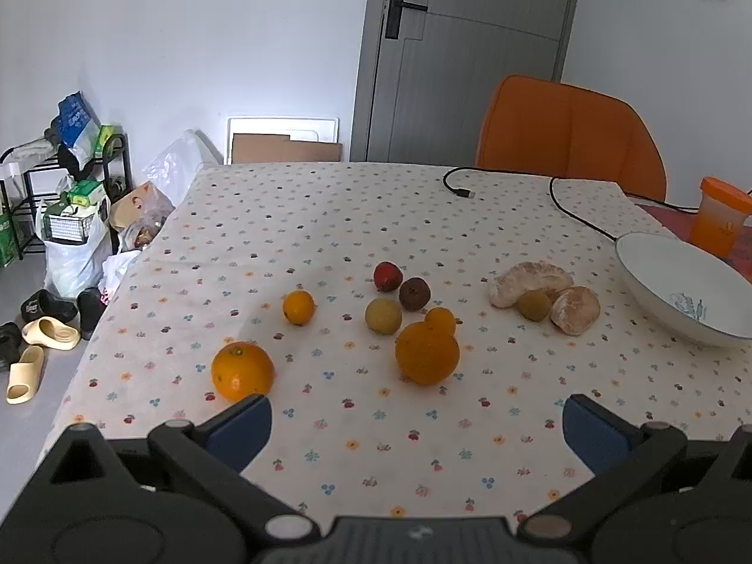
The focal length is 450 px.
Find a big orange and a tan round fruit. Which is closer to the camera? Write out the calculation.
Big orange: pixel (427, 354), depth ≈ 28.0 cm
Tan round fruit: pixel (384, 316), depth ≈ 32.2 cm
Comparison: 28.0 < 32.2
Answer: big orange
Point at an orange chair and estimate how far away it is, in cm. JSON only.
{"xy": [573, 134], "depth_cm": 90.8}
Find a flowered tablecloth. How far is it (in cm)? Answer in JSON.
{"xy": [364, 443], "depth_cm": 24.6}
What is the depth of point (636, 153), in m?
0.89
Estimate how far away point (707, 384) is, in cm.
32.9
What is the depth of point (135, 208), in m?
1.49
